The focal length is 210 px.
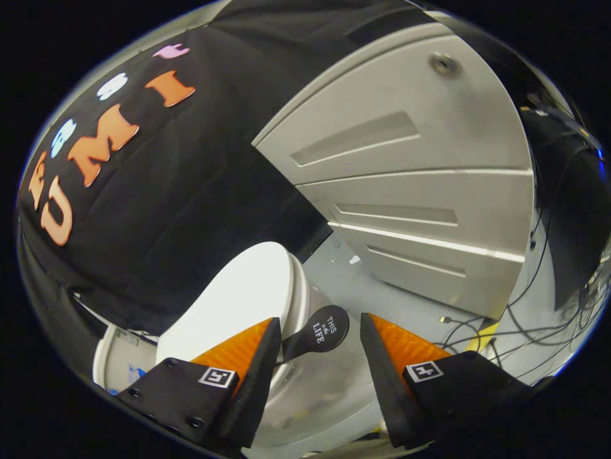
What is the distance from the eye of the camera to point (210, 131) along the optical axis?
56.5cm

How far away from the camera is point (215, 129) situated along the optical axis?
0.569 metres

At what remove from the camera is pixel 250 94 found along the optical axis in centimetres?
57.3

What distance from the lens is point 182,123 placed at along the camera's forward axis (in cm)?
50.1

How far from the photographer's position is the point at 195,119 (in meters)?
0.520

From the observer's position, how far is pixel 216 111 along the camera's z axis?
545 millimetres

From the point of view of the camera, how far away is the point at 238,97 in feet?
1.829

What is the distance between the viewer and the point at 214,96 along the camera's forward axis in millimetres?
515
